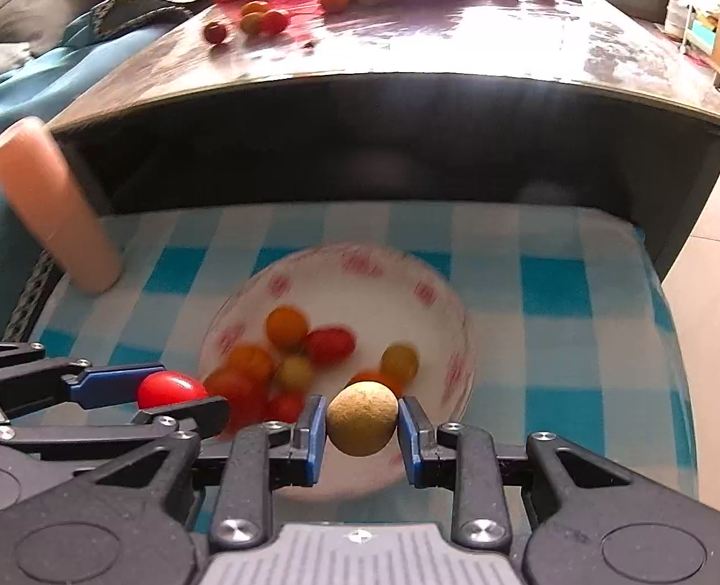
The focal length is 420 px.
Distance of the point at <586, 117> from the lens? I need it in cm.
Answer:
25.7 cm
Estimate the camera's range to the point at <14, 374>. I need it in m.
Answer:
0.119 m
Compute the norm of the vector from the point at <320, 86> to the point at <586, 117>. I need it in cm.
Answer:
19.6 cm
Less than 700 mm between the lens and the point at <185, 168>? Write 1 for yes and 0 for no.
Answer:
1
